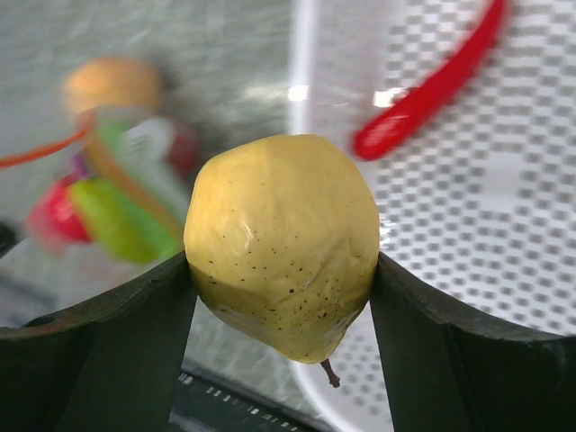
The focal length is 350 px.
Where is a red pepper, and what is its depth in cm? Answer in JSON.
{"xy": [399, 121], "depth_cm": 23.4}
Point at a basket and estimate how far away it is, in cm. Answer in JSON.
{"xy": [474, 195], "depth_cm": 25.0}
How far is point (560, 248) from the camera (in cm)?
23.4
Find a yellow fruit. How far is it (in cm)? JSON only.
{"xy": [283, 229], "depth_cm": 10.8}
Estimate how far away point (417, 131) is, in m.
0.258
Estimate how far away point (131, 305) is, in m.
0.088
